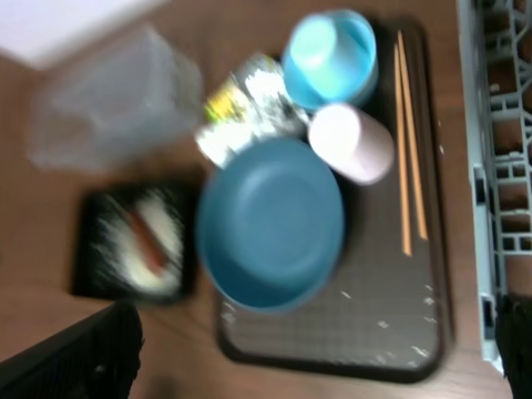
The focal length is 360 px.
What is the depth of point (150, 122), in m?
0.52
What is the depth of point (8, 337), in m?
0.73
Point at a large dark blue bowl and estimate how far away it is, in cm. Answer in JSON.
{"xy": [270, 210], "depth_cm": 46.7}
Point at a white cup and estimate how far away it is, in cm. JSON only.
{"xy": [349, 137], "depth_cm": 33.6}
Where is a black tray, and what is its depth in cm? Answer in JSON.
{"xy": [369, 333], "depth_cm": 38.4}
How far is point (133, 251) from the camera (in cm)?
58.0
